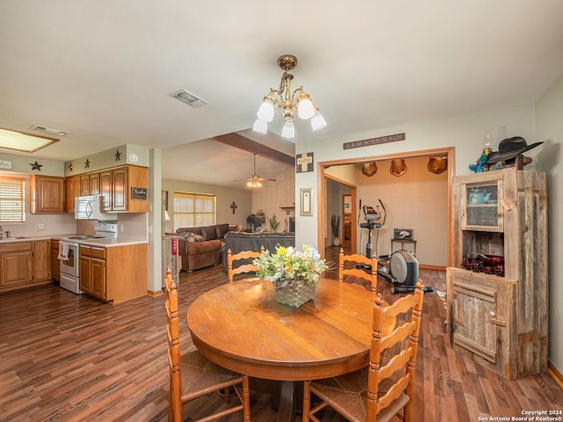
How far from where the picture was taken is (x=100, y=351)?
2.42 m

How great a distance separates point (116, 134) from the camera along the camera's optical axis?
3.33 m

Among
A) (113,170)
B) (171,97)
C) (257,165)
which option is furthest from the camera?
(257,165)

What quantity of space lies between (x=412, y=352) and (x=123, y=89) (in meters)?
2.77

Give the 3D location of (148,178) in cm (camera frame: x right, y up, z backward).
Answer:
(-217, 54, -409)

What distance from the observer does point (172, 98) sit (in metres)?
2.26

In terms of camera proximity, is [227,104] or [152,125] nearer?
[227,104]

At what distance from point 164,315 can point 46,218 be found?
3.79 m

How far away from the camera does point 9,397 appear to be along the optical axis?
1824 mm

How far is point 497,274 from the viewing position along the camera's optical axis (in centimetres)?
217

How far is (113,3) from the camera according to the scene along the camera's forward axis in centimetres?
124

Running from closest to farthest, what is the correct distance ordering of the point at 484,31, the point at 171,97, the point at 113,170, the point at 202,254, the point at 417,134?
the point at 484,31 → the point at 171,97 → the point at 417,134 → the point at 113,170 → the point at 202,254

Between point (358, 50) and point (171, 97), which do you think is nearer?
point (358, 50)

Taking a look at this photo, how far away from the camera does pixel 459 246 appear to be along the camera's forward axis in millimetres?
2467

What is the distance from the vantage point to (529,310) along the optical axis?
6.73 ft

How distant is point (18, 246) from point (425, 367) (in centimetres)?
615

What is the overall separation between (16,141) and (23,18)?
3.44 meters

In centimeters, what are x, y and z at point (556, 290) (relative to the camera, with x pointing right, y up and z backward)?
(224, -65, -205)

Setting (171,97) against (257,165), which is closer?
(171,97)

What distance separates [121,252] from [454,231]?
4.33 meters

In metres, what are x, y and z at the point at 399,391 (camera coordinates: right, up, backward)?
(0.57, -0.87, -1.21)

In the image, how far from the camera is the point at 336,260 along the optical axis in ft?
22.1

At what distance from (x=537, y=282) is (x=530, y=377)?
2.49 feet
